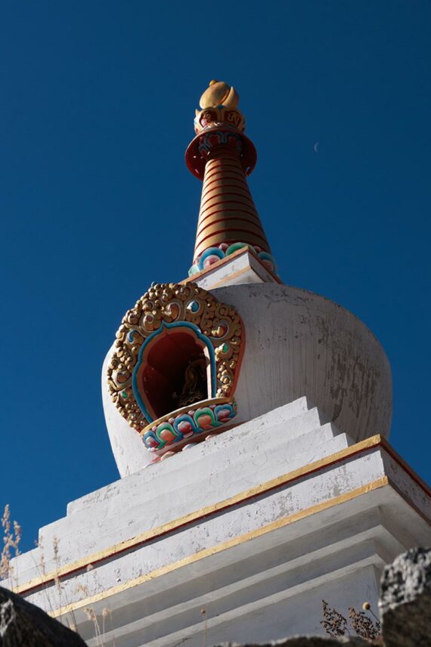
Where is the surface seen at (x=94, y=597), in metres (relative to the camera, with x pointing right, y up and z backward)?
(-0.81, -1.84, -7.27)

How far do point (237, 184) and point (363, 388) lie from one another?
562cm

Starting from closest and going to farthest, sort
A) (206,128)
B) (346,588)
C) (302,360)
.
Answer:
(346,588) < (302,360) < (206,128)

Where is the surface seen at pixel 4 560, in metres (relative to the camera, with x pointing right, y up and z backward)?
(-0.96, -1.08, -4.93)

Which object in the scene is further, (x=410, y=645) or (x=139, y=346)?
(x=139, y=346)

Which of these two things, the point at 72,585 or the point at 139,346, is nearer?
the point at 72,585

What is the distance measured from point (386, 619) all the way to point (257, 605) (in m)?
4.70

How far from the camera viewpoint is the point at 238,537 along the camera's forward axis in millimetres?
7050

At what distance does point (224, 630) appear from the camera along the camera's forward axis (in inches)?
274

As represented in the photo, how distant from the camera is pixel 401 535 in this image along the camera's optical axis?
706 cm

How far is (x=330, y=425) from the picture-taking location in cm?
787

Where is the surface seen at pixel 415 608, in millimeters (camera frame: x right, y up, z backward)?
(440, -625, -2369)

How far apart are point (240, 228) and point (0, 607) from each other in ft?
37.3

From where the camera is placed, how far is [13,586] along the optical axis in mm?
7790

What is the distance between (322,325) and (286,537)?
135 inches

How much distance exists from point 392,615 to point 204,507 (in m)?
5.30

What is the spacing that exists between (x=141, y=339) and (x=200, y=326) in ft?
1.94

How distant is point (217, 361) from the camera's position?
9904 millimetres

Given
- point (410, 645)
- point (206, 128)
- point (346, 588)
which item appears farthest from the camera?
point (206, 128)

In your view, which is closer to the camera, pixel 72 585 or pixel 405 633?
pixel 405 633

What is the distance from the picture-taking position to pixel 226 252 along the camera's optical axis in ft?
43.7

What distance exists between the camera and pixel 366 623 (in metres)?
5.15

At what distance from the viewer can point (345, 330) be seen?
1026 cm
